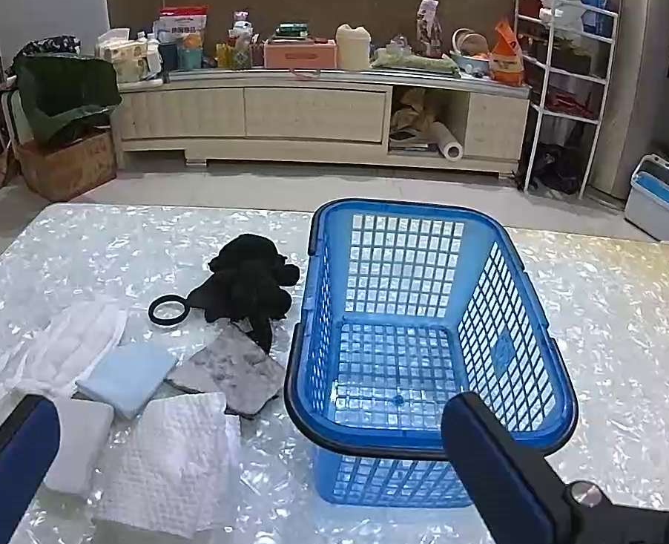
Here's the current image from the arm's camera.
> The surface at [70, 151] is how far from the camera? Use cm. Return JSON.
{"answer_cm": 145.4}
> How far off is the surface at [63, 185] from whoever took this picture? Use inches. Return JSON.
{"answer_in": 58.5}
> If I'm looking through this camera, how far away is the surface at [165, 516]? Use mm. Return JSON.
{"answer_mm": 264}
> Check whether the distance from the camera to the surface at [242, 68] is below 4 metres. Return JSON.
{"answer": true}
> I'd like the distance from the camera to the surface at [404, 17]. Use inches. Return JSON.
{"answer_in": 67.5}
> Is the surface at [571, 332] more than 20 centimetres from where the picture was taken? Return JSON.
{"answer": true}
